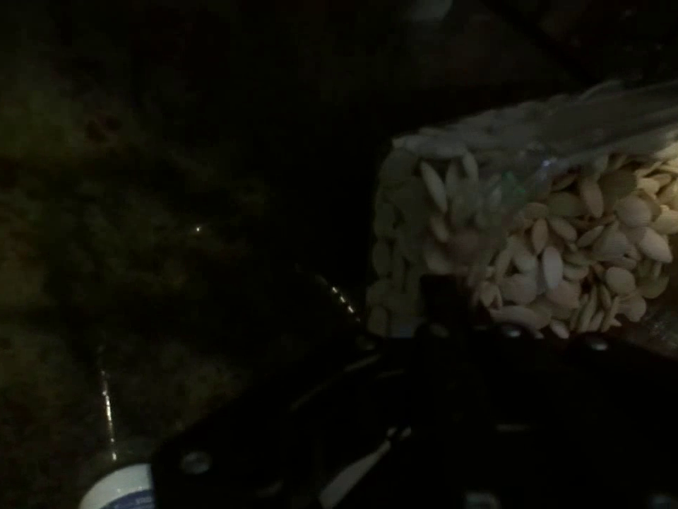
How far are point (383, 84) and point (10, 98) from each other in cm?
12.3

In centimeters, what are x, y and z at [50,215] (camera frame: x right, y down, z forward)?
(-9.4, -1.3, 17.0)

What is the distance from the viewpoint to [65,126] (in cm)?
16.0

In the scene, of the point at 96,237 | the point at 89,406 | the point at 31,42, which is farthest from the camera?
the point at 89,406

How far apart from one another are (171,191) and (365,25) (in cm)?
9.1

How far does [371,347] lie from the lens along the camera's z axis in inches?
4.65

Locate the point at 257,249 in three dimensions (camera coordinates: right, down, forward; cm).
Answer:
(-3.3, -0.2, 20.9)

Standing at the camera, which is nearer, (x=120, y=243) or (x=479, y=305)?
(x=479, y=305)

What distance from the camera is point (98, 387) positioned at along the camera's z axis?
0.677ft

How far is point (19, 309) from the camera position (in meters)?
0.18

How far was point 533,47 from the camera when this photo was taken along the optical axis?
0.724 feet

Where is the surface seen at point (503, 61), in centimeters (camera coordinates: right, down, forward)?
(6.9, -8.1, 21.8)

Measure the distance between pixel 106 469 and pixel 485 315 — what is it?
0.18 m

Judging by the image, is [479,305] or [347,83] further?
[347,83]

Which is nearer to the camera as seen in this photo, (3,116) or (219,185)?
(3,116)

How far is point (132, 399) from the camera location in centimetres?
21.6

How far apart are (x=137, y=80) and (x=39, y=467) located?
16.0 cm

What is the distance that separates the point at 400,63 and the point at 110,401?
0.18 metres

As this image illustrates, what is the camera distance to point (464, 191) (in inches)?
6.46

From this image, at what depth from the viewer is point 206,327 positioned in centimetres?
21.6

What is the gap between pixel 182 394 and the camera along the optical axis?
226mm

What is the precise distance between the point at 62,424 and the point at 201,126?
0.430 ft

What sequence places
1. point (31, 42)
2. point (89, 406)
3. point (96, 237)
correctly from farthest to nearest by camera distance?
point (89, 406), point (96, 237), point (31, 42)
